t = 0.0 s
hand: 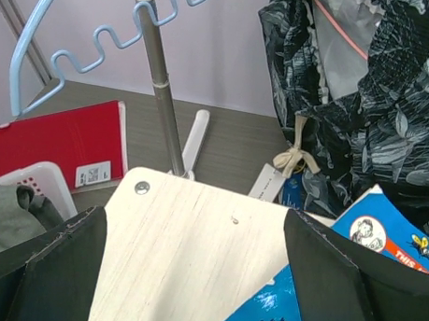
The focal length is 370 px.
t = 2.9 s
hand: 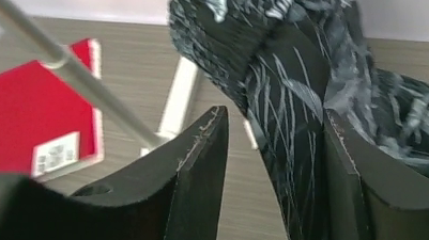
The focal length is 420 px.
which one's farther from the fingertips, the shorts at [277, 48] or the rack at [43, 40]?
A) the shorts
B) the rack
B

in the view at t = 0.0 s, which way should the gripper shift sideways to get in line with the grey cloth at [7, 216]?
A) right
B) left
B

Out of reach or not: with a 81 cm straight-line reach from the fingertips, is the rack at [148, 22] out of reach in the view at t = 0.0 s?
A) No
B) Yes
A

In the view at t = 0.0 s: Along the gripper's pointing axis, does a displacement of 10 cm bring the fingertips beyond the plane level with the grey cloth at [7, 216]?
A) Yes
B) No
B

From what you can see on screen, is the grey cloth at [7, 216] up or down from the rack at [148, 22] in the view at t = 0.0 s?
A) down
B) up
A

